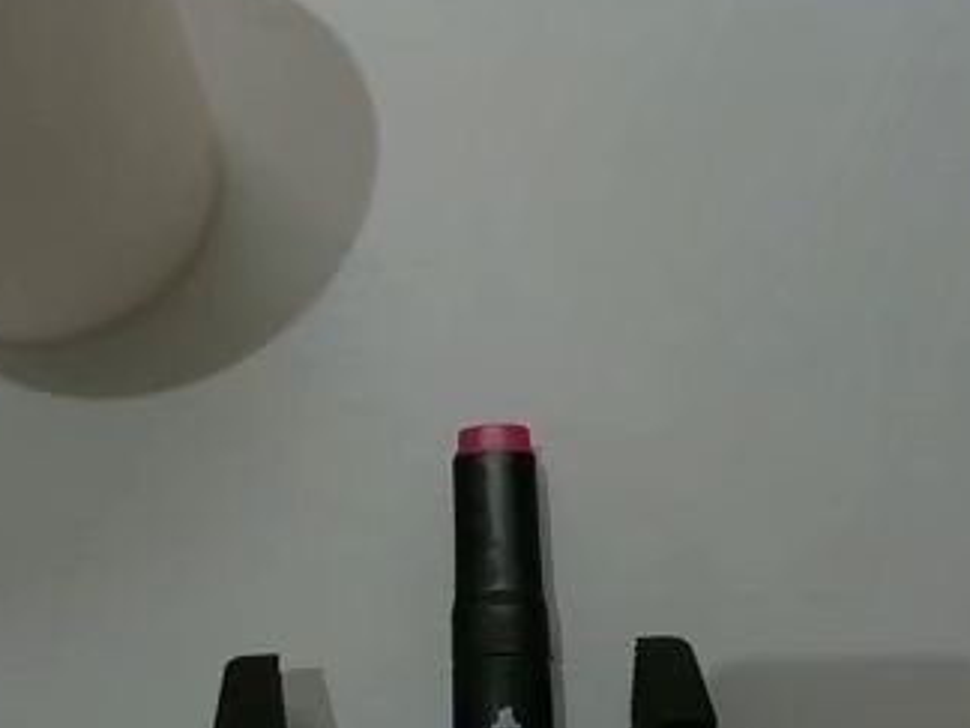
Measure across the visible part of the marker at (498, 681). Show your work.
Actual span ~ 1.7 cm
Endpoints: (453, 683), (557, 680)
Apparent span = sqrt((557 - 453)**2 + (683 - 680)**2) = 104 px
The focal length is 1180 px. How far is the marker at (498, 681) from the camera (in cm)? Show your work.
Depth = focal length * actual span / apparent span = 1180 * 1.7 / 104 = 19.3 cm
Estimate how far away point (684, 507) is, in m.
0.21
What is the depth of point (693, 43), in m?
0.23
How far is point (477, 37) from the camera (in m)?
0.24
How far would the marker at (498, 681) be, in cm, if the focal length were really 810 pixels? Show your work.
Depth = focal length * actual span / apparent span = 810 * 1.7 / 104 = 13.2 cm
